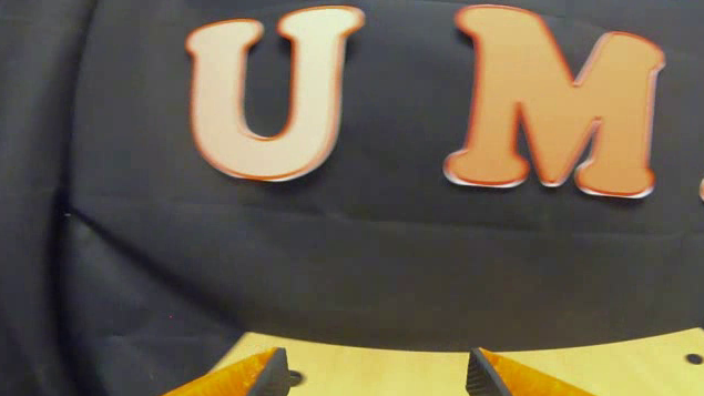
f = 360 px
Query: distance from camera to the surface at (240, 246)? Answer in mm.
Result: Approx. 636 mm.
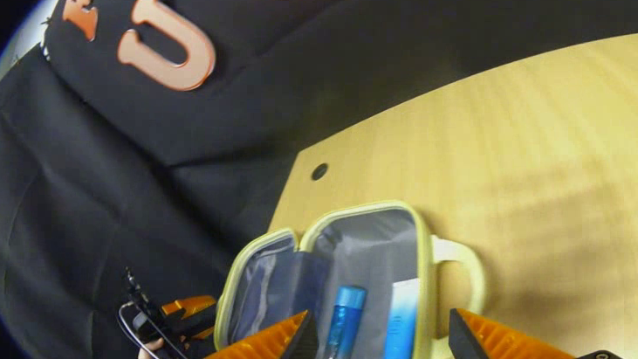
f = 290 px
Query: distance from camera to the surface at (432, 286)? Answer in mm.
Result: Approx. 249 mm.
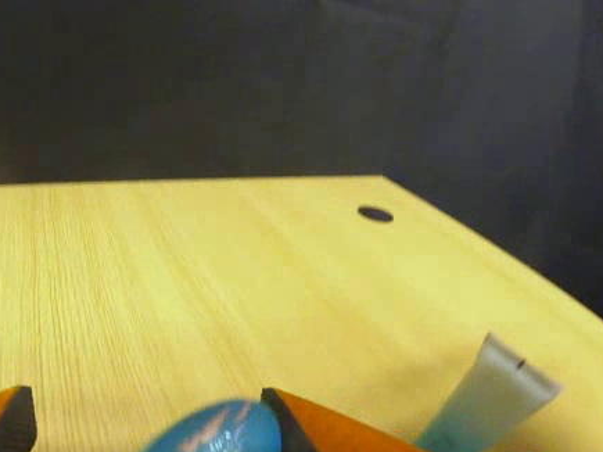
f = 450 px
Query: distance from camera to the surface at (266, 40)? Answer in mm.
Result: Approx. 505 mm.
